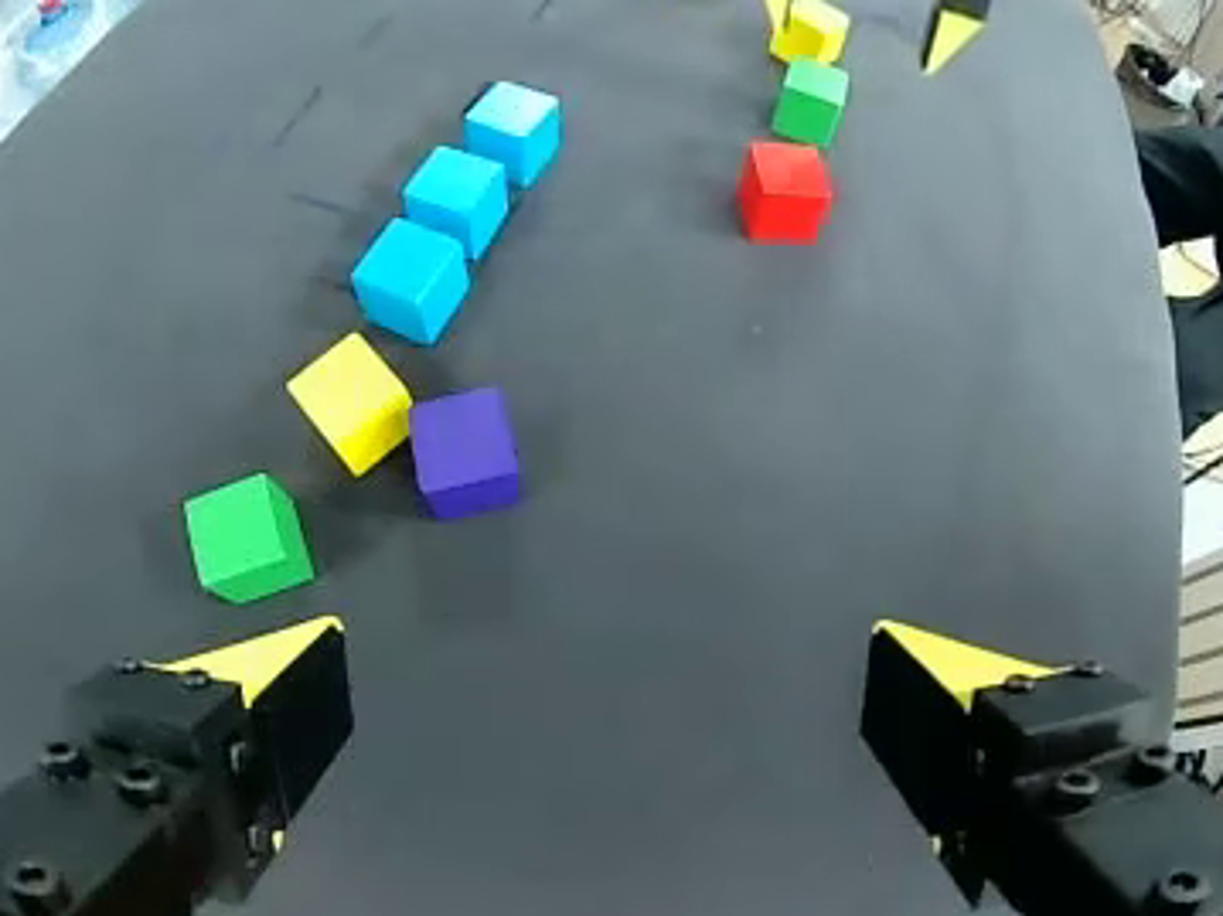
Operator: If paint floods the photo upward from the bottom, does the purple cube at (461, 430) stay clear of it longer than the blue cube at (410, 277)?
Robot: no
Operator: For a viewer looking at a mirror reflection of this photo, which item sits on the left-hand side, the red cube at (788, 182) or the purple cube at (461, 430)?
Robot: the red cube
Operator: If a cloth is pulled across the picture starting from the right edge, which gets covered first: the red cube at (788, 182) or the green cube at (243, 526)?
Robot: the red cube
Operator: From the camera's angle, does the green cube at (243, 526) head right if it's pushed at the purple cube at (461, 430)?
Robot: yes
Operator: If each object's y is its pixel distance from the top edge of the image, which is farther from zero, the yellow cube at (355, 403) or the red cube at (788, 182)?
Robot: the yellow cube
